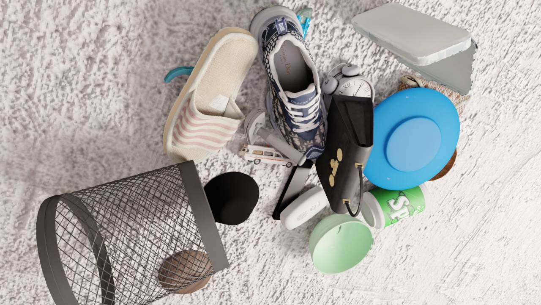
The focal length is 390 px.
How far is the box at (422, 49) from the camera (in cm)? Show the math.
Edges: (351, 19), (475, 74)
Real size across the view ≈ 21.8 cm
Size in pixels = √((475 − 351)² + (74 − 19)²) = 136 px
Depth = focal length × real size ÷ size in pixels = 390 × 21.8 ÷ 136 = 62.5 cm
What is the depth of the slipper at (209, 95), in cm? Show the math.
Edges: (248, 31), (176, 163)
Real size across the view ≈ 24.0 cm
Size in pixels = √((248 − 176)² + (163 − 31)²) = 150 px
Depth = focal length × real size ÷ size in pixels = 390 × 24.0 ÷ 150 = 62.4 cm
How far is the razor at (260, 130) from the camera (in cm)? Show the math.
Edges: (250, 111), (300, 165)
Real size across the view ≈ 12.7 cm
Size in pixels = √((300 − 250)² + (165 − 111)²) = 74 px
Depth = focal length × real size ÷ size in pixels = 390 × 12.7 ÷ 74 = 66.9 cm
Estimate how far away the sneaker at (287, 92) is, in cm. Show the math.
Edges: (275, 5), (309, 159)
Real size across the view ≈ 25.5 cm
Size in pixels = √((309 − 275)² + (159 − 5)²) = 158 px
Depth = focal length × real size ÷ size in pixels = 390 × 25.5 ÷ 158 = 62.9 cm
